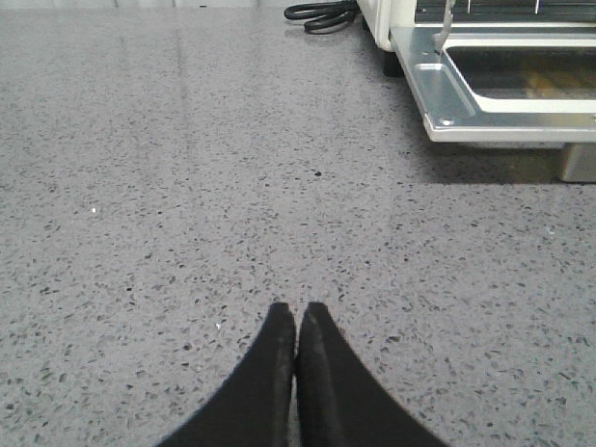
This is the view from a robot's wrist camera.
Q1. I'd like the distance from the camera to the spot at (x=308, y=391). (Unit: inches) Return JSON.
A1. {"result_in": 3.3}

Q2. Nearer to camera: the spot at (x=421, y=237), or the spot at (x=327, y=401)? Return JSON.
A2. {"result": "spot at (x=327, y=401)"}

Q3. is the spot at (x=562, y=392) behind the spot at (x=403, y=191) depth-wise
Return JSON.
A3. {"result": false}

